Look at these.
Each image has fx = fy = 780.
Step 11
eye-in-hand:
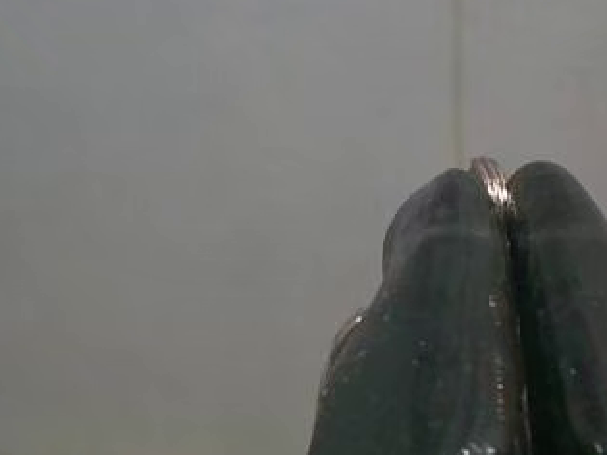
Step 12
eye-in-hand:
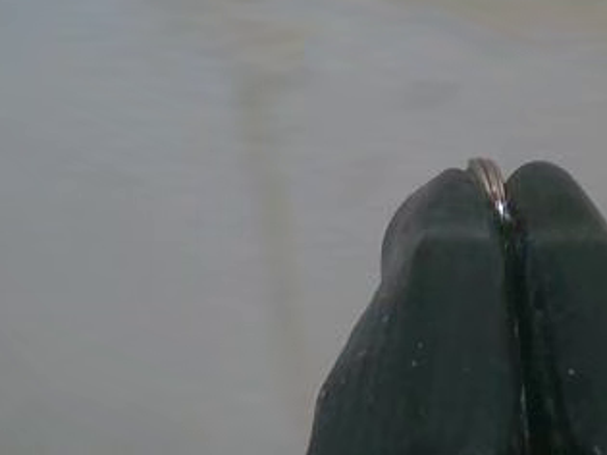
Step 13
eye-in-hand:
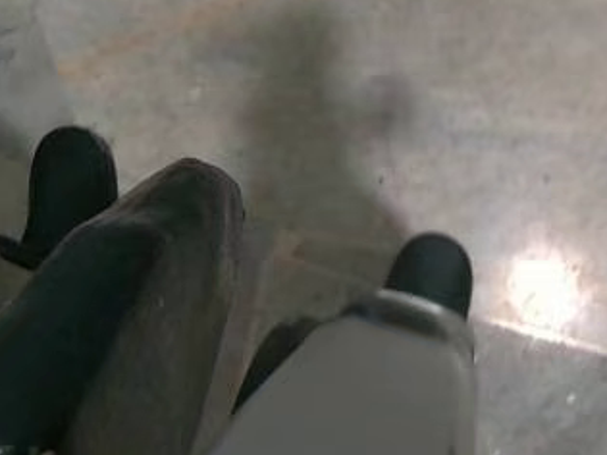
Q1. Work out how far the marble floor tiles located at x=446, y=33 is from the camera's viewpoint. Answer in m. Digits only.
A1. 0.609

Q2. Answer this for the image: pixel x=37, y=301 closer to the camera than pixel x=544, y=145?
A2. Yes

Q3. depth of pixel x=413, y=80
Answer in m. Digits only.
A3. 0.617

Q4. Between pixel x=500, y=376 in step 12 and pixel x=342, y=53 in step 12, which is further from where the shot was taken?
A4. pixel x=342, y=53 in step 12

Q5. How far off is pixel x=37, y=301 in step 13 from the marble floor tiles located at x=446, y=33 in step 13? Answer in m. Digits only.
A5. 0.579

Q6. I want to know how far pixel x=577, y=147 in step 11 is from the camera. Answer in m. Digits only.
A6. 0.580

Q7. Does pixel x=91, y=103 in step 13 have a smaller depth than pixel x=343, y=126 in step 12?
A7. No

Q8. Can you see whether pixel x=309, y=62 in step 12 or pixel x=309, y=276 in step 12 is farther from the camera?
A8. pixel x=309, y=276 in step 12

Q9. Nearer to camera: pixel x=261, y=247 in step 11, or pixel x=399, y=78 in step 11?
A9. pixel x=399, y=78 in step 11

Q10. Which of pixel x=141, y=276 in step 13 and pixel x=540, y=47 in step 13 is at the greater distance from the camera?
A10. pixel x=540, y=47 in step 13

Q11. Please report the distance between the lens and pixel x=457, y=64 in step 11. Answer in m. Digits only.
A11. 0.582

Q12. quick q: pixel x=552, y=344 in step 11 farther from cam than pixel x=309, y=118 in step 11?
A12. No

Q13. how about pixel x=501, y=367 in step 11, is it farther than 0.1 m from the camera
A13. No

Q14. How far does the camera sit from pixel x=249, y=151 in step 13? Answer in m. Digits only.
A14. 0.646

